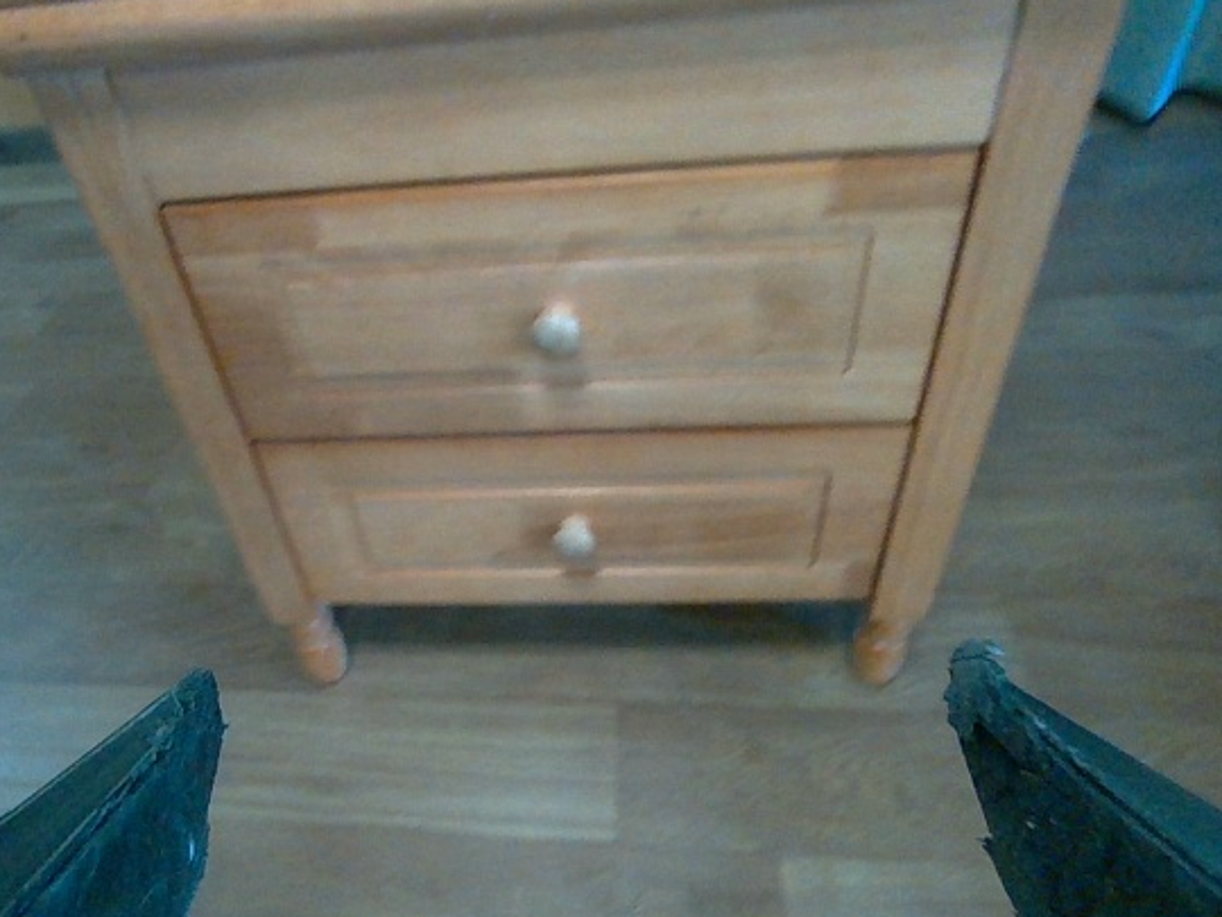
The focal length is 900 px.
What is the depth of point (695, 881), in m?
0.559
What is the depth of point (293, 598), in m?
0.628
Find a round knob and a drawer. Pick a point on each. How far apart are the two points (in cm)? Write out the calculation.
Round knob: at (555, 327), depth ≈ 43.7 cm
Drawer: at (682, 515), depth ≈ 53.7 cm
Gap in the image plane ≈ 12.4 cm
Depth gap = 53.7 − 43.7 = 10.0 cm
Straight-line distance = √(gap in the image plane² + depth gap²) = √(12.4² + 10.0²) = 15.9 cm
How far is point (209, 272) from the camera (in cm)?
45.0
